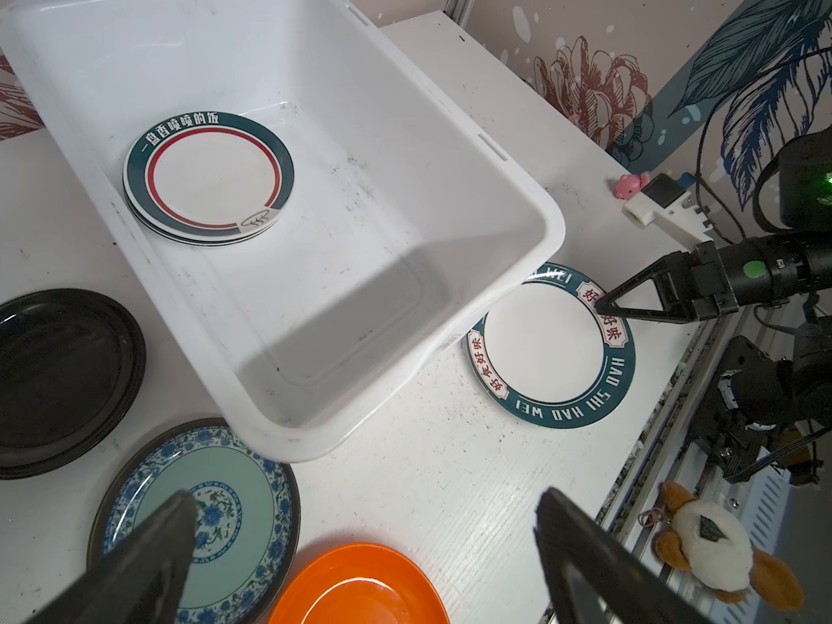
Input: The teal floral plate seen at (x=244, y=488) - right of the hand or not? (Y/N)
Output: N
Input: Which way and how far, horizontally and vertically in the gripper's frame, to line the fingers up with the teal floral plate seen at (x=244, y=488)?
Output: left 10.0 cm, down 17.7 cm
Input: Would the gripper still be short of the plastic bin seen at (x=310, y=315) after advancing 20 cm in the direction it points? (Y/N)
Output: Y
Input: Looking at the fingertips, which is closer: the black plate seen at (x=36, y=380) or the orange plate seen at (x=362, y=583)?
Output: the orange plate
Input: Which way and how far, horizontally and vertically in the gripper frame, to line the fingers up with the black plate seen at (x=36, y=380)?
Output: left 27.6 cm, down 10.0 cm
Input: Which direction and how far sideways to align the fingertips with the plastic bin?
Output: left 5.5 cm
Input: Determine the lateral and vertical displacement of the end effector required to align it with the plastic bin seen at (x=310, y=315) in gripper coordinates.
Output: left 5.5 cm, down 9.2 cm
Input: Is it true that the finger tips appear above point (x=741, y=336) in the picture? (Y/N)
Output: N
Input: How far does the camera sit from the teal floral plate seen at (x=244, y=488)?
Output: 29.9 cm
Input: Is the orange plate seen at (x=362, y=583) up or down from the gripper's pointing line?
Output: down
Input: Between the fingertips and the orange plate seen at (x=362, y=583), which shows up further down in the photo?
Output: the orange plate seen at (x=362, y=583)
